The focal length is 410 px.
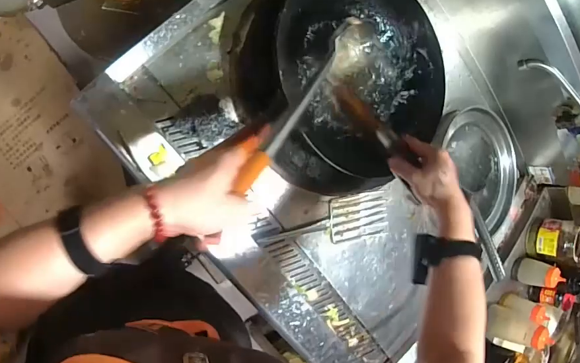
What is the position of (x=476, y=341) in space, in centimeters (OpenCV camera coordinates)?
(22.3, 17.7, 40.2)

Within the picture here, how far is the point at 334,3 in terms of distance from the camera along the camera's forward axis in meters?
0.671

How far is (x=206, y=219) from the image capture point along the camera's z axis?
1.145ft

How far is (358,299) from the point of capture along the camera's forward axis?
83.1 cm

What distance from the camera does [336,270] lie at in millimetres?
798

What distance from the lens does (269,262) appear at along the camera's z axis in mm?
703

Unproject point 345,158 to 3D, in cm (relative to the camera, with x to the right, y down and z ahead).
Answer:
(9.9, -3.8, 70.9)

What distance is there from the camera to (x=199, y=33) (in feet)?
2.161

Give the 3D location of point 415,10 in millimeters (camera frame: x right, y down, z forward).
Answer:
(256, -307, 702)

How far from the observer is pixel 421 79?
2.445 ft

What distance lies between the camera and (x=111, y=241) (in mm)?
304

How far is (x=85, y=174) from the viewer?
1.274 metres
